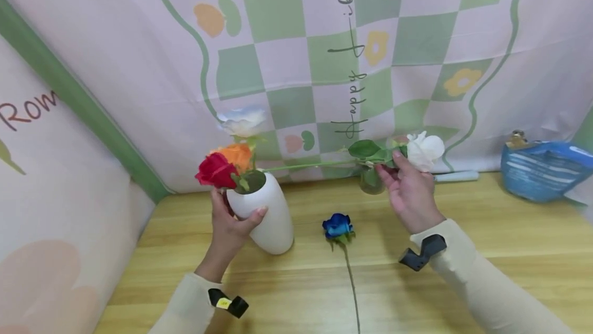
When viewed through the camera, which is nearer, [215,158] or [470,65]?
[215,158]

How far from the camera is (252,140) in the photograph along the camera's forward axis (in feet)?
1.326

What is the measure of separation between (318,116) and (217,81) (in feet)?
0.647

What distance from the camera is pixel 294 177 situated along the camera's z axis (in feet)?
2.175

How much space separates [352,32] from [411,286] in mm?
499

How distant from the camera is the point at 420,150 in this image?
1.365 ft

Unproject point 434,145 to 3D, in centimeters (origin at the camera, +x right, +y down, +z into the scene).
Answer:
(22.5, -3.9, 41.3)

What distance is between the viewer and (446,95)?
0.497 meters

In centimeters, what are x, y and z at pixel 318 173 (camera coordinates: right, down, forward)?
(5.9, 2.0, 68.6)

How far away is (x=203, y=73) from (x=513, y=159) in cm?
66.4

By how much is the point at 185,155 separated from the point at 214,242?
23.2 cm

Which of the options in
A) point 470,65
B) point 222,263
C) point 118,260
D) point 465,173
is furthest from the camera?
point 465,173

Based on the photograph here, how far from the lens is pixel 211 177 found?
1.062 feet

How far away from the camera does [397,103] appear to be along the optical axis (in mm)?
510

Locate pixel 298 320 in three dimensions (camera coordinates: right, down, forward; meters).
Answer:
(0.004, 0.307, 0.450)

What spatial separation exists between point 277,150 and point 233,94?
0.161 meters

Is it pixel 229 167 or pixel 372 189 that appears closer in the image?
pixel 229 167

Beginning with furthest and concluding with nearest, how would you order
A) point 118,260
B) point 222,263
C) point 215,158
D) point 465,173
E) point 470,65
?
point 465,173
point 118,260
point 470,65
point 222,263
point 215,158

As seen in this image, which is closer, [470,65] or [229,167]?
[229,167]

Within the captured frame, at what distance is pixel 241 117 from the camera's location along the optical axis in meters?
0.361

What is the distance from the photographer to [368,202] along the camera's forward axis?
63.4 cm

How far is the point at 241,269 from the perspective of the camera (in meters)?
0.539

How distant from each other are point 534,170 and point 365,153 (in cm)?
39.8
